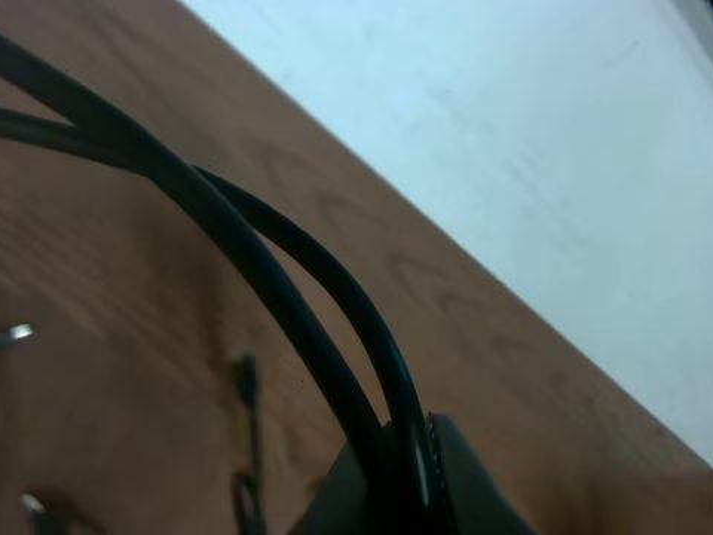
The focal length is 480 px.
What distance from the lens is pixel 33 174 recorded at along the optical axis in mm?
393

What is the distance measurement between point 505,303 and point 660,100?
0.346 m

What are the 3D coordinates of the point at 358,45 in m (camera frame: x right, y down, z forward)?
(0.003, -0.235, 0.512)

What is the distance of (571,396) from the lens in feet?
2.369

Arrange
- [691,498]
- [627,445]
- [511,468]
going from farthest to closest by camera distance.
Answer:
[691,498]
[627,445]
[511,468]

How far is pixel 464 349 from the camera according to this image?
614mm

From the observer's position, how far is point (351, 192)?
593mm

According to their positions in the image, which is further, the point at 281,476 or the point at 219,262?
the point at 219,262

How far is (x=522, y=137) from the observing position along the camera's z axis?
1.731 ft

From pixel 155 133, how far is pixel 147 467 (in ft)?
0.956

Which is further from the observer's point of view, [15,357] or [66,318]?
[66,318]

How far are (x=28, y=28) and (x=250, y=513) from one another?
444 mm

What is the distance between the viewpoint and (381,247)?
0.591 metres

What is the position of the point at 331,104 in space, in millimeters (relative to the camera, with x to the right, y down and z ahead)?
(-27, -192, 576)

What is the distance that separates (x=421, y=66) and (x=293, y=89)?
0.522 feet

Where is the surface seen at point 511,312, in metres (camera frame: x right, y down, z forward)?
(0.233, 0.068, 0.704)

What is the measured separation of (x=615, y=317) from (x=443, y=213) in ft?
1.023

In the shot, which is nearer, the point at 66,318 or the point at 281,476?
the point at 66,318

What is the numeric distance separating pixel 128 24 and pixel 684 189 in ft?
2.002

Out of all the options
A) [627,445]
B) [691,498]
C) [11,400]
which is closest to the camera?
[11,400]

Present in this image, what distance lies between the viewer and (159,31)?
51.2 centimetres

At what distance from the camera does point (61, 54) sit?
1.452 ft

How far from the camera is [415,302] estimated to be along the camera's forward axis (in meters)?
0.590
